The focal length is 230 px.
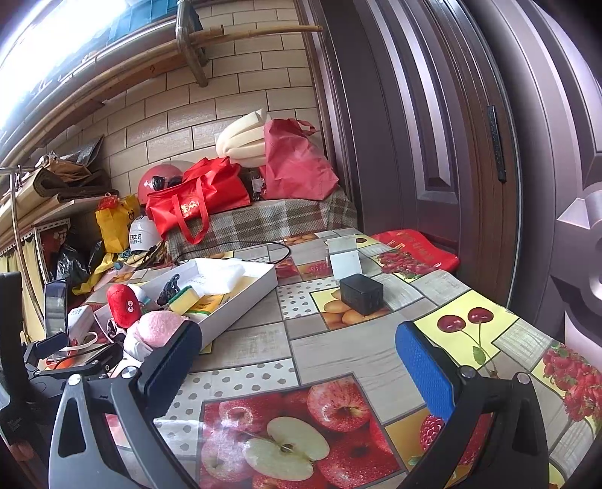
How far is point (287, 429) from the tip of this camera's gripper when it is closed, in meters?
0.118

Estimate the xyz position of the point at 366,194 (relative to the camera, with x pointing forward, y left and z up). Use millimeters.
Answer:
(834, -257, 231)

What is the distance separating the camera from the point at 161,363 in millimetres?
71

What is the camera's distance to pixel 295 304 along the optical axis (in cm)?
37.9

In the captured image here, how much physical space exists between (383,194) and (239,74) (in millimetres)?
983

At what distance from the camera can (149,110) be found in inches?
35.32

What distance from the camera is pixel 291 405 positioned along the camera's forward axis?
0.186 m

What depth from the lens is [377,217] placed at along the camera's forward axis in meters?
0.864

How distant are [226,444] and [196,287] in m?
0.381

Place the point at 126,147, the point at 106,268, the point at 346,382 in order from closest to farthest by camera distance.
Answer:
the point at 346,382, the point at 106,268, the point at 126,147

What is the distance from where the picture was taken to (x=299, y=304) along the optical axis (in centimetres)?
37.4

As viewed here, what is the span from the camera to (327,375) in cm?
21.8

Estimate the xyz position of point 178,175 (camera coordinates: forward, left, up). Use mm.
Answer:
(890, 531, 354)

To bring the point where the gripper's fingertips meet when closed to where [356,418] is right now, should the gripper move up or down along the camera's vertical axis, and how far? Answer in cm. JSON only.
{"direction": "down", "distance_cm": 10.4}

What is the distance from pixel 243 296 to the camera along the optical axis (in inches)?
13.91

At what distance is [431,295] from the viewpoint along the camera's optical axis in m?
0.311

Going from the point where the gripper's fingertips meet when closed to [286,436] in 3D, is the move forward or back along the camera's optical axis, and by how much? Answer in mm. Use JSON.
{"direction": "forward", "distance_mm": 23}

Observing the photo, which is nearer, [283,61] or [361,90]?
[361,90]

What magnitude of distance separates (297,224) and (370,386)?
2.234ft

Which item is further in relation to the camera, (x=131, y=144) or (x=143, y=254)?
(x=131, y=144)

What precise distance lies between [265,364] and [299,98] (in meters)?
1.239

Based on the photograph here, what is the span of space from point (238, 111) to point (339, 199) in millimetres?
730

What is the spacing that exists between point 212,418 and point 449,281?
1.249ft

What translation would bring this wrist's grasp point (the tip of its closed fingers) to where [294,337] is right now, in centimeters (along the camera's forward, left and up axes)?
(16.4, 0.7, -7.1)

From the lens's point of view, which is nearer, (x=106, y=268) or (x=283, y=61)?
(x=106, y=268)

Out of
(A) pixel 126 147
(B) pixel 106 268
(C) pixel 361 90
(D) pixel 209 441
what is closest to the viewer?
(D) pixel 209 441

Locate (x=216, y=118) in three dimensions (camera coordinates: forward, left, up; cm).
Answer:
(99.4, 41.8, 70.3)
